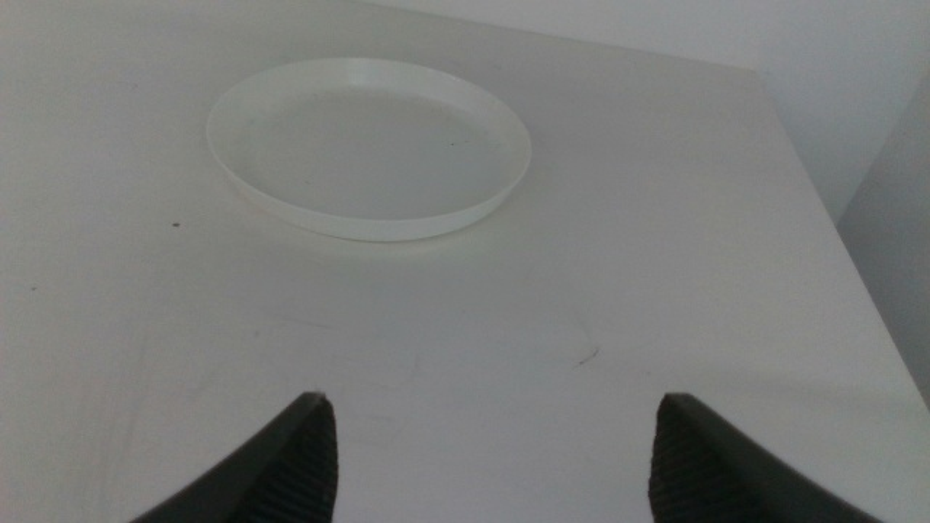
<question>Tell me the sideways distance I'd have to cover to line up with the white bowl located at (368, 143). (in m)</question>
<answer>left: 0.068</answer>
<question>Distance the end effector must still advance to come level with the white bowl located at (368, 143) in m? Leave out the unit.</question>
<answer>0.308</answer>
